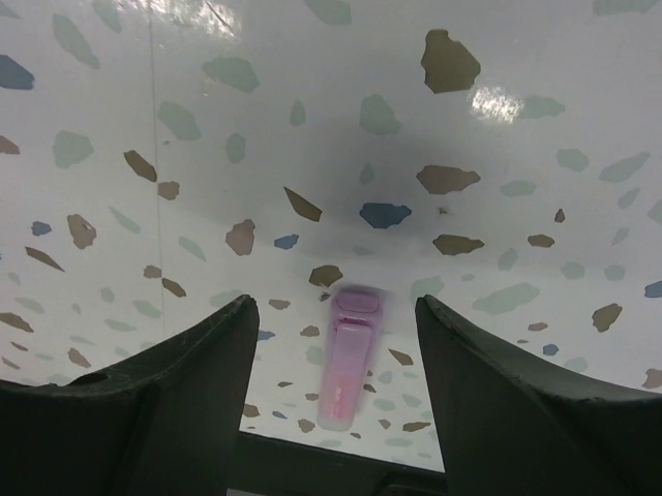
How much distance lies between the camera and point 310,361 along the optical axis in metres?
0.227

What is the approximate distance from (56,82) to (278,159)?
0.076 m

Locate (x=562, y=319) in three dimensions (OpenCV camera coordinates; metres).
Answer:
(0.102, 0.030, 0.184)

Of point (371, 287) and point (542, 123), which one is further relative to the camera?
point (371, 287)

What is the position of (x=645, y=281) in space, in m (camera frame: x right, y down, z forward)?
(0.125, 0.011, 0.164)

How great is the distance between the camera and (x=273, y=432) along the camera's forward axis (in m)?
0.294

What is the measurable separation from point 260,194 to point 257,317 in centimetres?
4.6

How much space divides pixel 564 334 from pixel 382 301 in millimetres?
88

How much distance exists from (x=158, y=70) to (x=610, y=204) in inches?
6.21

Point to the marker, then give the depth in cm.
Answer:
(348, 362), 19.1 cm

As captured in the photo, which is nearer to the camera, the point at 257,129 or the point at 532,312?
the point at 257,129

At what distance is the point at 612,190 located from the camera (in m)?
0.138

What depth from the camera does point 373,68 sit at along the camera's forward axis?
0.119m

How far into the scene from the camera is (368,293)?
0.604 feet

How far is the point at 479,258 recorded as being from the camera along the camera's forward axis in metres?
0.164

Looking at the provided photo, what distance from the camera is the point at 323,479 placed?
1.107 ft

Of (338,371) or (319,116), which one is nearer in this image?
(319,116)

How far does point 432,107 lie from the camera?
0.411ft
